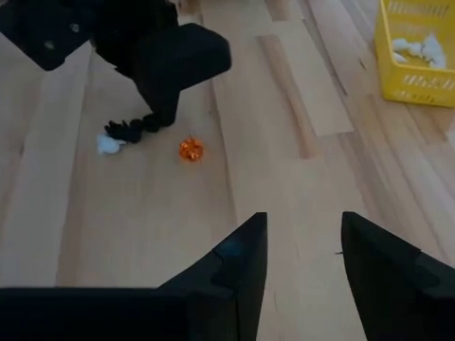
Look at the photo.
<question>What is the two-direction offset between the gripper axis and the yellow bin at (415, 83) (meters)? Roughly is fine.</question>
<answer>right: 0.14 meters, then up: 0.03 meters</answer>
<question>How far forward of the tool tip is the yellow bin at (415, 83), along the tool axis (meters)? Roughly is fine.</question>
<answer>roughly 0.23 meters</answer>
